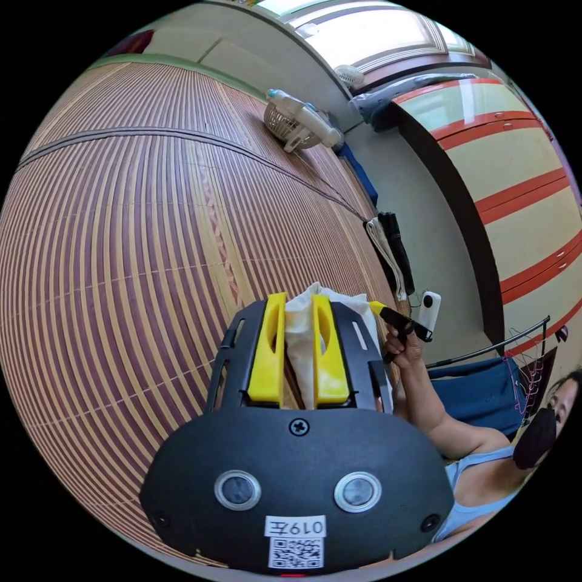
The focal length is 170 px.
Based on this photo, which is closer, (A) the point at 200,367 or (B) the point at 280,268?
(A) the point at 200,367

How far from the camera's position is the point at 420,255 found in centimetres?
126.4

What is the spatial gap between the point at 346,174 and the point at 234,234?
1221 millimetres

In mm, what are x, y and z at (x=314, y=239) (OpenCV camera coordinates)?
(45, -121, 360)

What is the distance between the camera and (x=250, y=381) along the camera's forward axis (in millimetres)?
67

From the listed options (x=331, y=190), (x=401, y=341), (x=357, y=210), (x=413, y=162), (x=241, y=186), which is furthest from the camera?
(x=413, y=162)

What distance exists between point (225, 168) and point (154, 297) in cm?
23.8

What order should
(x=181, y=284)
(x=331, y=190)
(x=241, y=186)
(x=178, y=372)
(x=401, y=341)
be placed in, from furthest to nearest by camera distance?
(x=331, y=190) > (x=401, y=341) > (x=241, y=186) > (x=181, y=284) > (x=178, y=372)

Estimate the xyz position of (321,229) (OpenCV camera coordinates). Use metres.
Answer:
(0.068, -0.166, 0.408)

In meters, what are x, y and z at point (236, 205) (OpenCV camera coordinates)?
(-0.085, -0.130, 0.218)

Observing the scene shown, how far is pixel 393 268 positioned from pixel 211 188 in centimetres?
83.7

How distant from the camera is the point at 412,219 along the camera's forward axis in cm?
123.4

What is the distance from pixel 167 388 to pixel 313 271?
0.908 ft

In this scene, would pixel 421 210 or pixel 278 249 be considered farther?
pixel 421 210

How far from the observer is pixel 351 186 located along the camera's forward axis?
992 mm

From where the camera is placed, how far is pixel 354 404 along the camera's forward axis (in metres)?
0.058

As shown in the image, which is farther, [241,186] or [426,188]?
[426,188]

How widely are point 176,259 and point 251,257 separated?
9.2cm

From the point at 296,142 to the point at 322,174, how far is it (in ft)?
0.663

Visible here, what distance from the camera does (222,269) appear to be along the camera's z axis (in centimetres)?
17.0

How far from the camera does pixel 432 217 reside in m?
1.112

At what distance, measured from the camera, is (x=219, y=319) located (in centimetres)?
15.0

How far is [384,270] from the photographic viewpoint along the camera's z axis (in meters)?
0.804
